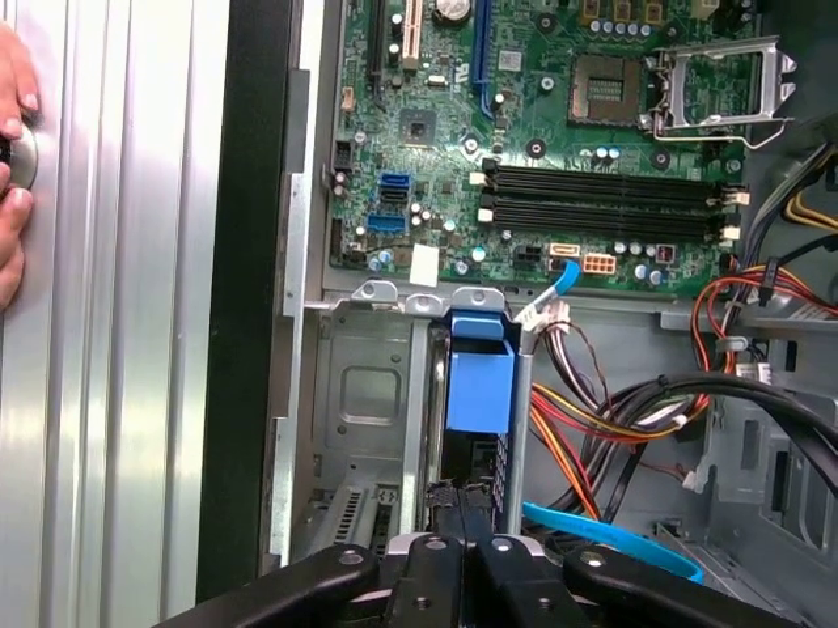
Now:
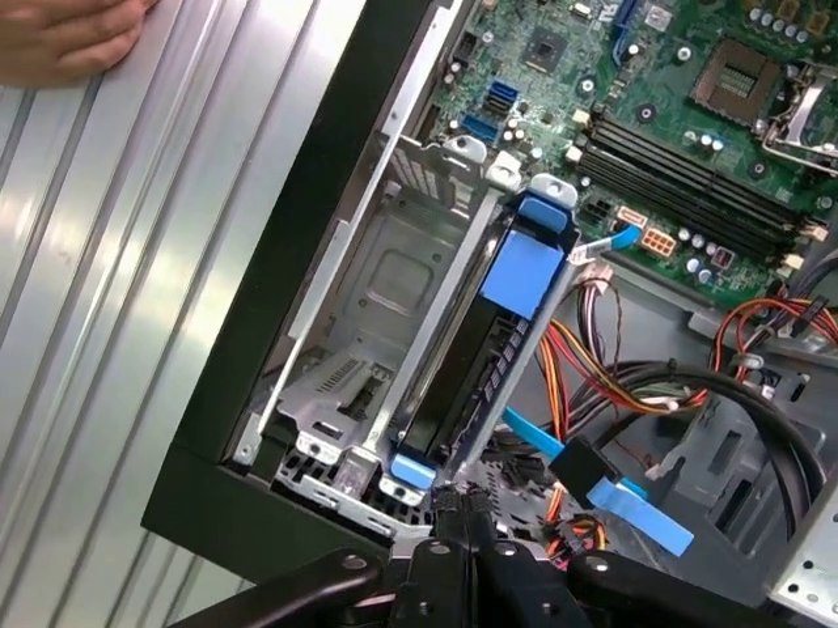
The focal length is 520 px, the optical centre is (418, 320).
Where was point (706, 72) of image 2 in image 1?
[574, 92]
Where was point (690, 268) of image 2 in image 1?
[639, 275]
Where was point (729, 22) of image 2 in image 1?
[576, 40]
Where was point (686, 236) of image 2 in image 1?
[622, 247]
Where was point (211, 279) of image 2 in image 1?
[183, 465]
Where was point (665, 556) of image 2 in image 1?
[739, 569]
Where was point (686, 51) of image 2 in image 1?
[548, 80]
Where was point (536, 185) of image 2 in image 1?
[459, 300]
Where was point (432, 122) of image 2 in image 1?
[339, 234]
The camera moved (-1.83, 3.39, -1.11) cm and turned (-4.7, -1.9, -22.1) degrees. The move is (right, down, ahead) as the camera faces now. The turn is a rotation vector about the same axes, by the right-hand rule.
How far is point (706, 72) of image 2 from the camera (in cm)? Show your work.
Same point in image 1: (574, 92)
Lens distortion: small
With the camera's turn undone = (574, 92) rotated by (4.7, 1.9, 22.1) degrees = (685, 121)
Parallax in y = 121 - 72 = 49 px
Pixels from centre = 121 - 320 = -199 px
Depth = (focal length * move down - pixels from centre * move ahead) / parallax = (520 * 3.39 - (-199) * (-1.11)) / 49 = (1762.8 - 220.89) / 49 = 1541.91 / 49 = 31.5 cm
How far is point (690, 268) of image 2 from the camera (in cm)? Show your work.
Same point in image 1: (639, 275)
Lens distortion: small
With the camera's turn undone = (639, 275) rotated by (4.7, 1.9, 22.1) degrees = (669, 324)
Parallax in y = 324 - 268 = 56 px
Pixels from centre = 324 - 320 = 4 px
Depth = (focal length * move down - pixels from centre * move ahead) / parallax = (520 * 3.39 - 4 * (-1.11)) / 56 = (1762.8 - (-4.44)) / 56 = 1767.24 / 56 = 31.6 cm
